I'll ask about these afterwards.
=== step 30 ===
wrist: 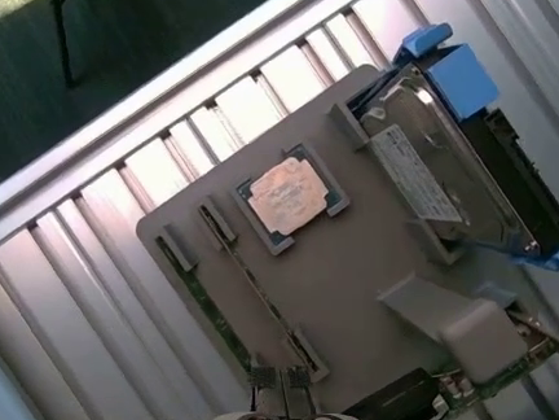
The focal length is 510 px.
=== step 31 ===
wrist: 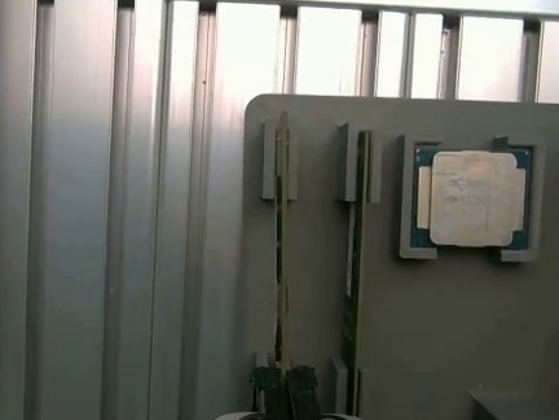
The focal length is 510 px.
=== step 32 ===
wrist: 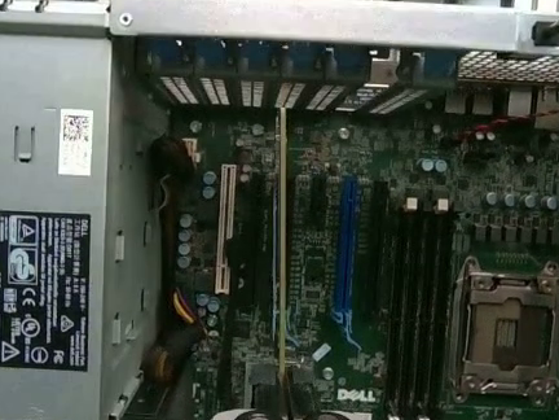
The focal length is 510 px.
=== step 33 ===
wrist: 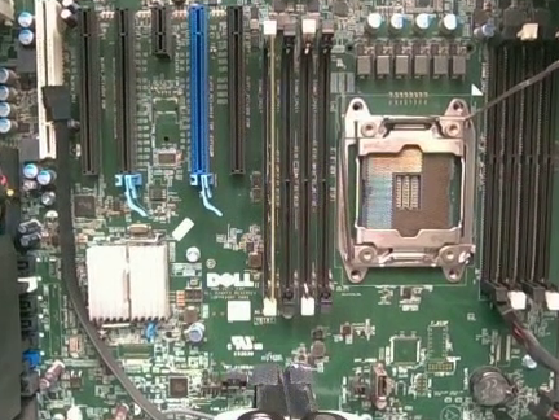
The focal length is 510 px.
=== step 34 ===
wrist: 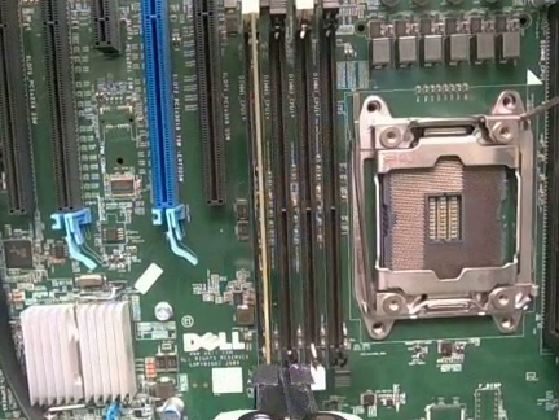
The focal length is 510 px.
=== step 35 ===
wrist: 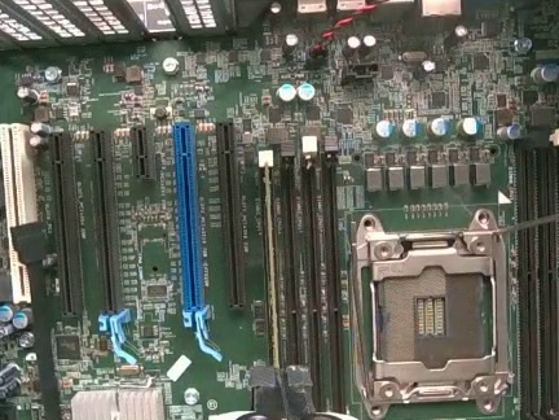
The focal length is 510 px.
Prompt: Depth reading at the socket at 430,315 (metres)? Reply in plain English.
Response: The socket at 430,315 sits about 0.257 meters away.

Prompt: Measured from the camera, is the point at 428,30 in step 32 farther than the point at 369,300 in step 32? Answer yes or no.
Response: No

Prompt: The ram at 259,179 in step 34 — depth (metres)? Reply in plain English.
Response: Its depth is about 0.194 meters.

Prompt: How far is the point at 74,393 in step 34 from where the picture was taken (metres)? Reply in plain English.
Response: I'd say 0.212 meters.

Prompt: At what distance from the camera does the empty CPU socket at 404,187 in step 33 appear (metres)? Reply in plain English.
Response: Its depth is about 0.292 meters.

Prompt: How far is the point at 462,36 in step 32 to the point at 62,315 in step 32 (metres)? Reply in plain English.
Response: ~0.191 meters

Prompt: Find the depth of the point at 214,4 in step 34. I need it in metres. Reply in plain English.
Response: Looks like 0.200 meters.

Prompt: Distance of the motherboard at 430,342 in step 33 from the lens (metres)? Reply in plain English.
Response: It's roughly 0.303 meters from the lens.

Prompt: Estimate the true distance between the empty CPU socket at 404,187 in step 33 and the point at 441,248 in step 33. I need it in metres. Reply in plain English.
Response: About 0.040 meters, straight-line.

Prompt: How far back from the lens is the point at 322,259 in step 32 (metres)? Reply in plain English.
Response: Depth: 0.351 meters.

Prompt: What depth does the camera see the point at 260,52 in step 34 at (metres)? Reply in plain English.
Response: Estimated at 0.208 meters.

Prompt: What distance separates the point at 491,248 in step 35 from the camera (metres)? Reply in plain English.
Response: Somewhere near 0.253 meters.

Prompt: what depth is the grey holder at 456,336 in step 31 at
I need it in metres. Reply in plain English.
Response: The camera is 0.253 meters from the grey holder at 456,336 in step 31.

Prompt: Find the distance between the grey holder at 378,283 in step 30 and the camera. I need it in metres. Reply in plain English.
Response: It's 0.365 meters away.

